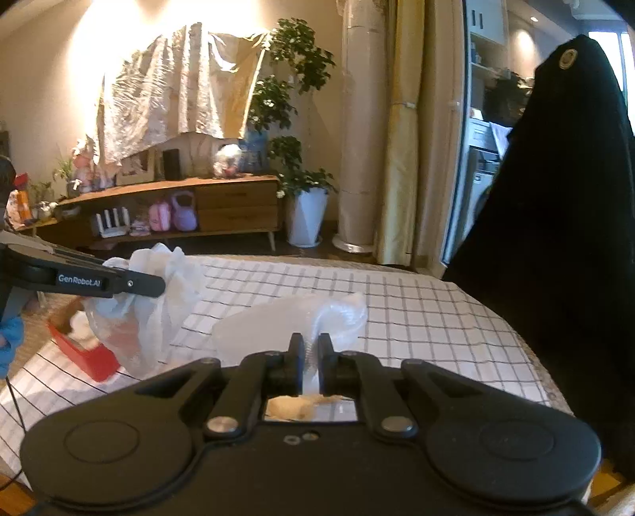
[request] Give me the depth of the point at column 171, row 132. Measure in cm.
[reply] Around 165.7 cm.
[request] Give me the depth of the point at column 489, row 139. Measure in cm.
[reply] Around 142.0 cm.
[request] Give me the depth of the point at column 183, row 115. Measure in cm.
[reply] Around 158.8 cm.
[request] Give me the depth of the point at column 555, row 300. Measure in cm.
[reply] Around 45.0 cm.
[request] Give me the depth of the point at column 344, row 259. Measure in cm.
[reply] Around 186.2 cm.
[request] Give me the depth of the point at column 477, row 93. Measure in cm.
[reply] Around 159.3 cm.
